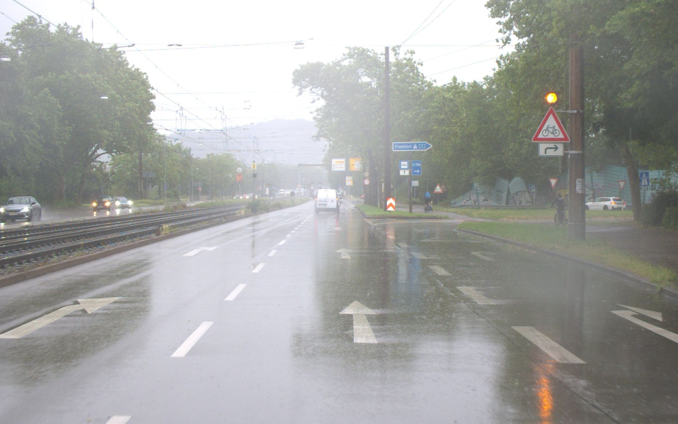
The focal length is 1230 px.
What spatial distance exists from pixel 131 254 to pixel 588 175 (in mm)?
14541

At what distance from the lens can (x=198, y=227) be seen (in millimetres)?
45445

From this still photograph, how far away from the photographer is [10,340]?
12493 mm

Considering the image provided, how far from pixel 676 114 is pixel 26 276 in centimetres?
2819

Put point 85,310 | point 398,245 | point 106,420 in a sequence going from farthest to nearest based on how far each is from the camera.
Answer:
point 398,245
point 85,310
point 106,420

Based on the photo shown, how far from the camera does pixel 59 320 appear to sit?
47.7 feet

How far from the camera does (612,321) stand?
35.8 meters

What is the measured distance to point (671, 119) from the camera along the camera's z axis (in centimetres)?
4278

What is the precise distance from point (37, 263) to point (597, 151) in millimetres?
18330

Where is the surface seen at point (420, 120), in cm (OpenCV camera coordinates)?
(514, -570, 7738)

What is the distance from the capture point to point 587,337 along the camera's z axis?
36320 millimetres

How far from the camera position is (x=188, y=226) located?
1650 inches

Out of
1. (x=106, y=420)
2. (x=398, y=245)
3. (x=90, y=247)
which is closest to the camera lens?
(x=106, y=420)

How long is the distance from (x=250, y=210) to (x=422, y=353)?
16.3m

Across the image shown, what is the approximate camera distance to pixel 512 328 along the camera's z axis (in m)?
36.9

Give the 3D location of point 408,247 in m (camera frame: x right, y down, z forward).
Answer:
(4.40, 2.24, 77.64)

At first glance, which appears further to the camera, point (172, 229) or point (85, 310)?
point (172, 229)

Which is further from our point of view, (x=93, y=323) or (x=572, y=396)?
(x=572, y=396)

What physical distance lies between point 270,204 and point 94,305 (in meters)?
62.9

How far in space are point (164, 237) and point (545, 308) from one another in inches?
451

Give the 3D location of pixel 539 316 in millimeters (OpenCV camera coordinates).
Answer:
(6011, 3107, 36829)

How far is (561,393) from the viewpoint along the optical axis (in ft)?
120

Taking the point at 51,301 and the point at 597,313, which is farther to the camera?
the point at 597,313
